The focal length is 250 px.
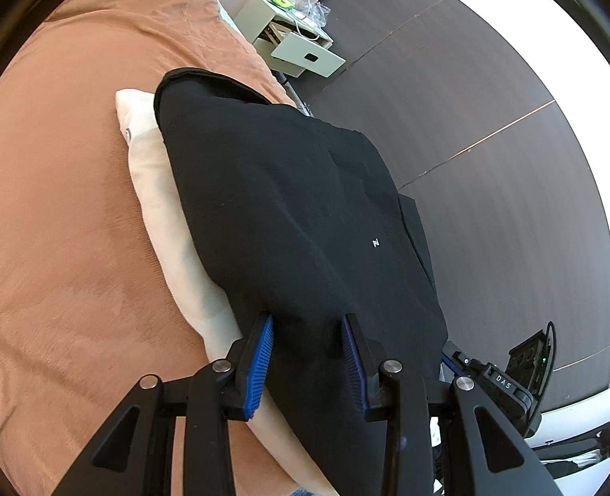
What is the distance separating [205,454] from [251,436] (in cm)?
14.2

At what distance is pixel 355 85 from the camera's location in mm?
1036

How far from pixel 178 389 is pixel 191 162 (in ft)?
0.400

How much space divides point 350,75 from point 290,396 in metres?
1.371

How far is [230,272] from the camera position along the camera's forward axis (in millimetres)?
126

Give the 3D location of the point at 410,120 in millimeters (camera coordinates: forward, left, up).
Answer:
(924, -475, 578)

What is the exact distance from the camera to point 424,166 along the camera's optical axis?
949mm

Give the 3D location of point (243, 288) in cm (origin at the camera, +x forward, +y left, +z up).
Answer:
(12.4, 3.2, -2.1)

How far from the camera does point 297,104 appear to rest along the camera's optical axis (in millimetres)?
1268

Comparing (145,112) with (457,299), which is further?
(457,299)

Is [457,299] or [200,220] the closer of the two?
[200,220]

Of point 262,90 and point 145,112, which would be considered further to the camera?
point 262,90

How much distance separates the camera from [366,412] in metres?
0.062

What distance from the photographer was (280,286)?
4.62 inches

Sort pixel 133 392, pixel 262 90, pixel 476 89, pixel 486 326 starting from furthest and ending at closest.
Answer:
1. pixel 486 326
2. pixel 476 89
3. pixel 262 90
4. pixel 133 392

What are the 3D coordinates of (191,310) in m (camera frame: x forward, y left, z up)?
(0.134, 0.069, -0.037)

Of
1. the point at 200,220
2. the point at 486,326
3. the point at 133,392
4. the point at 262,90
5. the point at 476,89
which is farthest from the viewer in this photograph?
the point at 486,326

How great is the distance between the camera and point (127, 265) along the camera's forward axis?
0.136m

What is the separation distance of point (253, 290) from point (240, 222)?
35 mm

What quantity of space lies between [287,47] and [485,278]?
4.344 feet

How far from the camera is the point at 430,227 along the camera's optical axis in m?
1.004

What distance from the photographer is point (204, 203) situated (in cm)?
12.9

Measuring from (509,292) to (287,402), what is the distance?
115.2 cm
